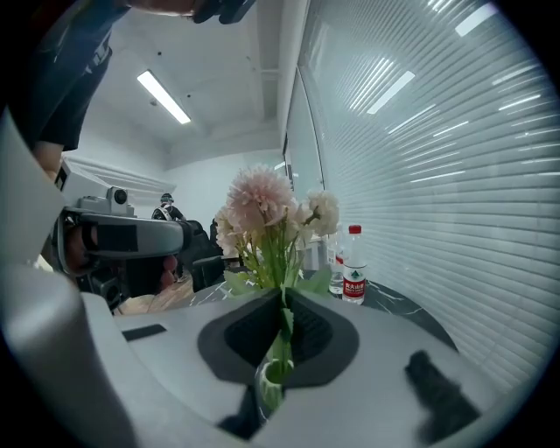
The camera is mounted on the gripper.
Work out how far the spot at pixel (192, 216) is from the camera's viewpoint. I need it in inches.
112.6 in
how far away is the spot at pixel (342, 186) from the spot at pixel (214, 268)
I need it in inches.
53.9 in
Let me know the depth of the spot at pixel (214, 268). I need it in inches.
50.0 in
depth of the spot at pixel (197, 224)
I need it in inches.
53.1 in
